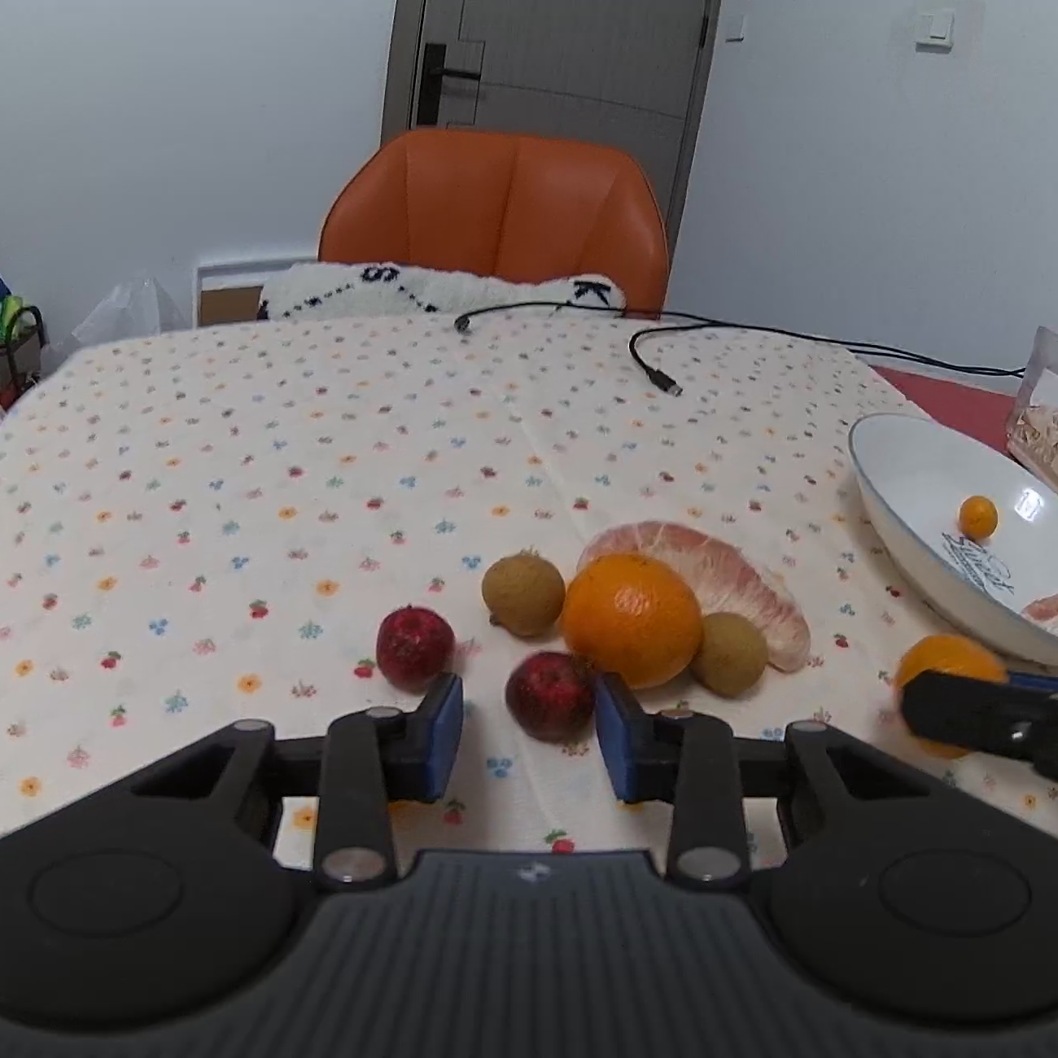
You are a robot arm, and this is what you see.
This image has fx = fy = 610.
Input: Is the dark red fruit seen at (549, 688) located up or down from the white bowl seen at (915, 468), as seen in the picture?
Output: down
Input: Would you say the white bowl seen at (915, 468) is closer to the viewer than the small orange seen at (631, 615), or farther from the viewer?
Output: farther
Input: Which is it in the photo: is the white bowl seen at (915, 468) to the left or to the right of the peeled pink pomelo segment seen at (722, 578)?
Output: right
Input: Looking at the picture, would you say the dark red fruit seen at (549, 688) is left or right of the white bowl seen at (915, 468)?
Output: left
